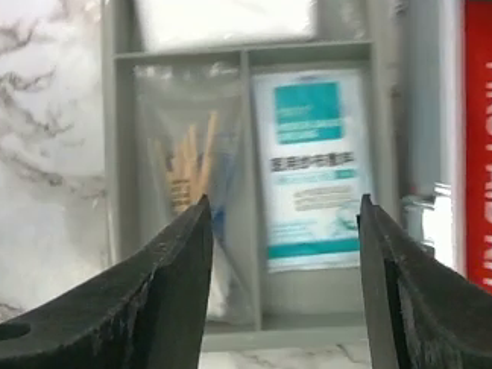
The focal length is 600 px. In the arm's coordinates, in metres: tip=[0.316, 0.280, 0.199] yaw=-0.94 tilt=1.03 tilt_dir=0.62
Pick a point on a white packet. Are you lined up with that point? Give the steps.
White packet: at (310, 114)
Where the gripper would land, going straight down: (293, 229)
Gap right in the picture ≈ 0.010 m
Gap up in the picture ≈ 0.062 m
Picture right, in the arm's axes = (cos(yaw), sin(yaw)) = (cos(-0.94), sin(-0.94)) = (0.590, -0.808)
Picture up, in the arm's axes = (-sin(yaw), cos(yaw)) = (0.808, 0.590)
Move = gap right × picture right + gap up × picture up = 0.010 × (0.590, -0.808) + 0.062 × (0.808, 0.590) = (0.056, 0.028) m
New position = tip + move = (0.316, 0.280) + (0.056, 0.028) = (0.372, 0.308) m
Distance to move = √(0.056² + 0.028²) = 0.063 m
Lined up (within 0.02 m)? 0.063 ≥ 0.02, so no
